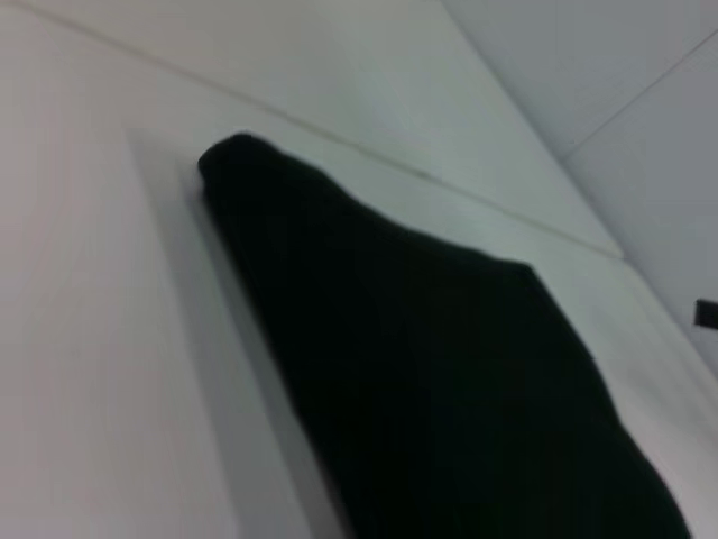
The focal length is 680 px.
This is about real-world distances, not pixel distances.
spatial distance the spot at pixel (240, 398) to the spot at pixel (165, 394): 0.03 m.
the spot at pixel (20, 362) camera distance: 0.19 m.
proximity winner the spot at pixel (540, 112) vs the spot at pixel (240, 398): The spot at pixel (240, 398).
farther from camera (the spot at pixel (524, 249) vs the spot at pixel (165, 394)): The spot at pixel (524, 249).
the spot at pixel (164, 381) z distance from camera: 0.22 m.
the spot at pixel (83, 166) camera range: 0.26 m.
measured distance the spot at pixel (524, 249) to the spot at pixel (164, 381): 0.43 m.
